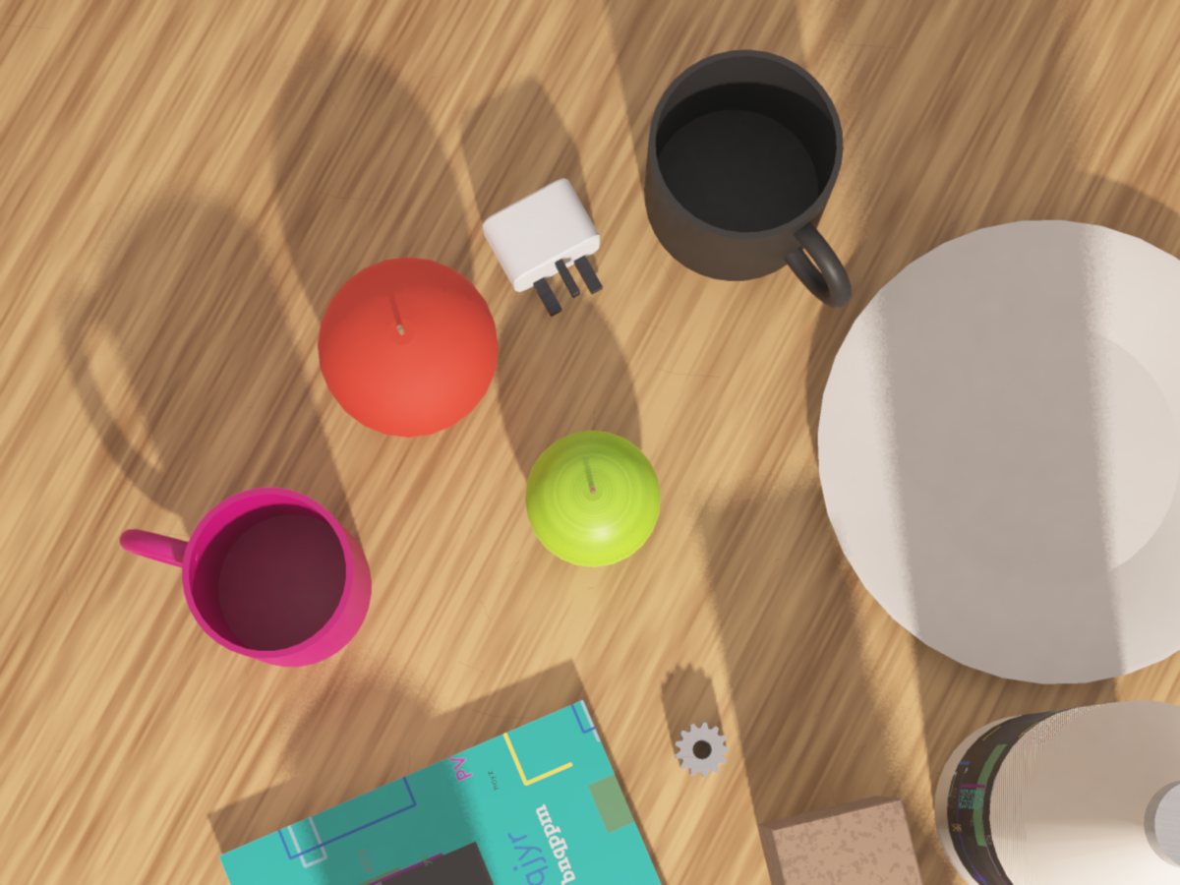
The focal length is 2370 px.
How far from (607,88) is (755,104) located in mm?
74

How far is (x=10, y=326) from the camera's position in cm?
112.8

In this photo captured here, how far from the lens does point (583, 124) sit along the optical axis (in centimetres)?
114.2

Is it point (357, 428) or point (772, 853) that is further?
point (357, 428)

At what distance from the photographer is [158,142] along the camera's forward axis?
3.743 ft

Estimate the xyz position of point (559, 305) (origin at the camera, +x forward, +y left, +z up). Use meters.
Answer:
(1.120, 0.015, 0.065)

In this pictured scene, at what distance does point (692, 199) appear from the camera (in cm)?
113.2

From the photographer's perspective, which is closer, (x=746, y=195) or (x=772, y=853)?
(x=772, y=853)

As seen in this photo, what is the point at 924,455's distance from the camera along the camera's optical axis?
3.658ft

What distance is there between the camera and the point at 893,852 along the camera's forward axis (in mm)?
999

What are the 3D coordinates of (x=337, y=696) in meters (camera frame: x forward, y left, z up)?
(1.104, 0.117, -0.118)

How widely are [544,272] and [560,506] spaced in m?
0.121

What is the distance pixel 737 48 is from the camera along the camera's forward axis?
114.7 cm

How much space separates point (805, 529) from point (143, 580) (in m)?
0.312

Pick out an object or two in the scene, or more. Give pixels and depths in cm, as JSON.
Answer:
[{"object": "mug", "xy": [268, 576], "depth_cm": 110.8}, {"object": "plate", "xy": [1017, 450], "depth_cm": 111.5}]

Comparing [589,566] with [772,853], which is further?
[589,566]

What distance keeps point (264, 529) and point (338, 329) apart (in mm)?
111

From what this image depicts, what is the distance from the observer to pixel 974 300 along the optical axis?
3.672ft
